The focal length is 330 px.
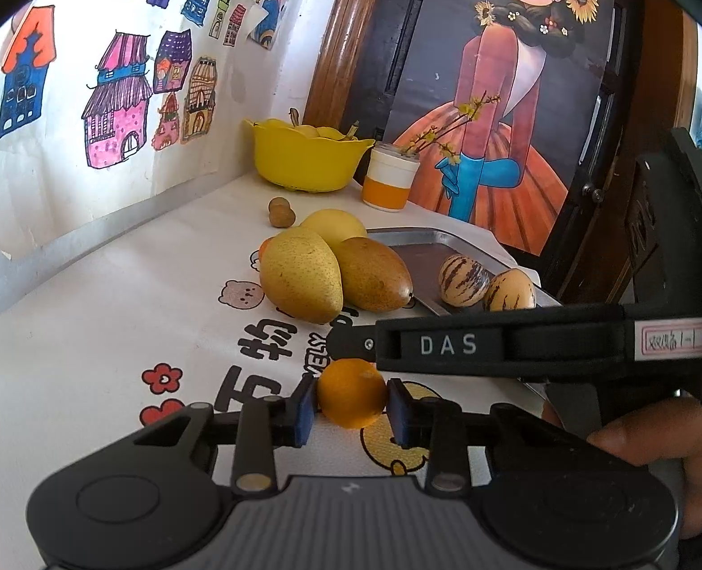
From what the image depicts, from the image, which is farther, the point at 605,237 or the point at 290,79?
the point at 605,237

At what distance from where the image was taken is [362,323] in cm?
23.9

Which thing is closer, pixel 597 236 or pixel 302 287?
pixel 302 287

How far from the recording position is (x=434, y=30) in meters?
0.652

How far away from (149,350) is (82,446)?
0.232ft

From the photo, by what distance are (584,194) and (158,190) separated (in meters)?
1.100

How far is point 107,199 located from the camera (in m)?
0.204

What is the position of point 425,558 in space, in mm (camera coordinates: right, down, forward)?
(11, 41, 36)

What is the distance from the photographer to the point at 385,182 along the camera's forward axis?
51.0 centimetres

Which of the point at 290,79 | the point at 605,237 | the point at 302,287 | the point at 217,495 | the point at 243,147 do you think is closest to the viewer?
the point at 217,495

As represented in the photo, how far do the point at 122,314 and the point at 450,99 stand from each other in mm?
864

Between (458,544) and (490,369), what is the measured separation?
4.7 cm

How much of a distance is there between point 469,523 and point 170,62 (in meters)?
0.350

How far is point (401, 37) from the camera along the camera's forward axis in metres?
0.670

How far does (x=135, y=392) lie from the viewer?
0.130 meters

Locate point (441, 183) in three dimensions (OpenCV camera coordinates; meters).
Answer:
(0.248, -0.279, 0.858)

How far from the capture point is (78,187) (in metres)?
0.167

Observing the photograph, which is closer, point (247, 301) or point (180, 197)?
point (247, 301)

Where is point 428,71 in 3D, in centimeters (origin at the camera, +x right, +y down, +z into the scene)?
(19.8, -55.4, 71.2)

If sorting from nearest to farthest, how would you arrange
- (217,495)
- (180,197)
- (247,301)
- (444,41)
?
(217,495), (247,301), (180,197), (444,41)

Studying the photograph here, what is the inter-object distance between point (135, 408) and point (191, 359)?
0.045 m

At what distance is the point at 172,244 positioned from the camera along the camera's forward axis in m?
0.260

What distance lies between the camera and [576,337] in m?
0.064
